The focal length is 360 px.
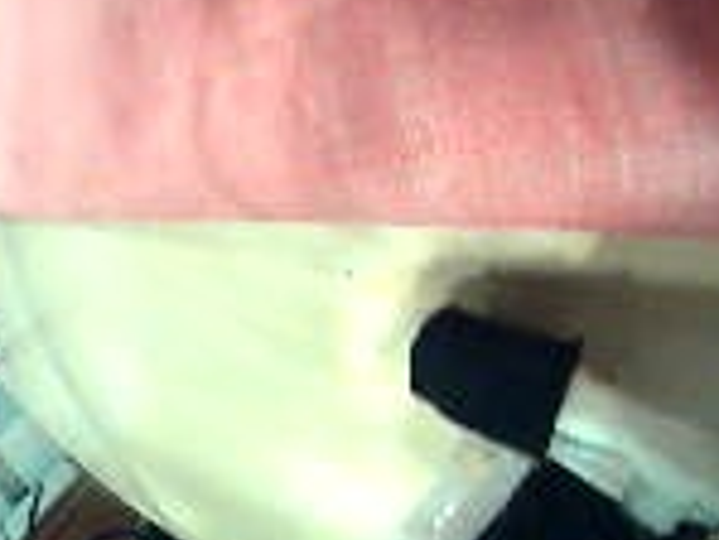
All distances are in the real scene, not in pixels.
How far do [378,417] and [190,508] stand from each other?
0.701 ft

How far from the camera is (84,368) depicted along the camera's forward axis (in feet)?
0.504

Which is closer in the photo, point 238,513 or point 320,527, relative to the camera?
point 320,527

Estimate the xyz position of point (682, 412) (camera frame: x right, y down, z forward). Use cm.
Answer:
(6.0, 2.7, 5.0)

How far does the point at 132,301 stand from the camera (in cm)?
10.2

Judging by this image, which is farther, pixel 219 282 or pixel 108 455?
pixel 108 455

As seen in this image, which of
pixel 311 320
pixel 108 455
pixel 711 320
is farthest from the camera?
pixel 108 455

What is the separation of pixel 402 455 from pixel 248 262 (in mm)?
62

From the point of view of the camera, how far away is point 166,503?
23.3 centimetres

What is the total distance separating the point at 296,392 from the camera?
9.1 centimetres

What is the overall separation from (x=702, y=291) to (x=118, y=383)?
0.195m

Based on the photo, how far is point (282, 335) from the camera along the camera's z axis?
0.082 metres

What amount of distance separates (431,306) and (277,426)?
6.8 cm

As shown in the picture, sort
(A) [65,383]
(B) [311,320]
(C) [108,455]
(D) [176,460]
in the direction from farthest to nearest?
(C) [108,455] > (A) [65,383] > (D) [176,460] > (B) [311,320]

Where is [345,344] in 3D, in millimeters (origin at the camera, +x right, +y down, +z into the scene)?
(-3, 16, 77)

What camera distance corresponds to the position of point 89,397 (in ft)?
0.574

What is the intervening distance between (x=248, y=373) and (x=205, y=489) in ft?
0.410

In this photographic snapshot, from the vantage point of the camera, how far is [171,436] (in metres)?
0.144

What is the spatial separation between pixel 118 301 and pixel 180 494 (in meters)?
0.162

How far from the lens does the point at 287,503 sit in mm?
133

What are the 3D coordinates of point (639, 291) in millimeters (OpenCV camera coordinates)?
(45, 4, 48)

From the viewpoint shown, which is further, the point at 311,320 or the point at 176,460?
the point at 176,460

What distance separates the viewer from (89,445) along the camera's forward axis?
10.02 inches
